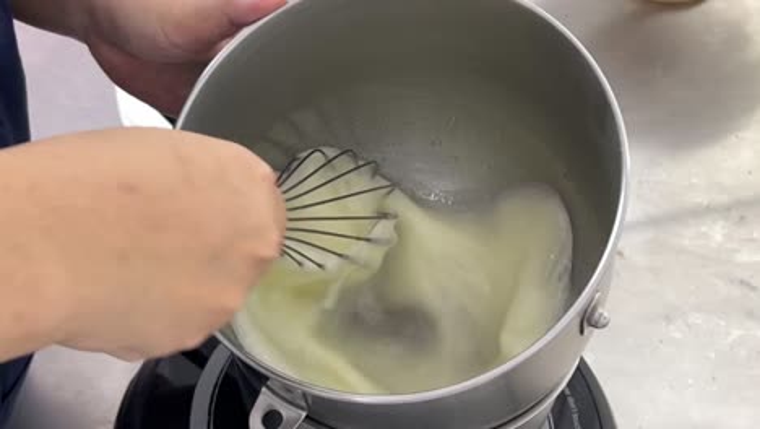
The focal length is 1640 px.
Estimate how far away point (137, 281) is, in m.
0.610
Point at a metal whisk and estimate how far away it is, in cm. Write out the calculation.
Pixel: (310, 203)
Edges: (301, 265), (346, 150)
Size in the image = sqrt((346 - 301)**2 + (265 - 150)**2) = 123 px
Actual size ~ 6.0 cm
Depth = focal length * actual size / size in the image = 1640 * 6.0 / 123 = 80.0 cm
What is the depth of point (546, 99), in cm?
77.2
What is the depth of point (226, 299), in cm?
63.3
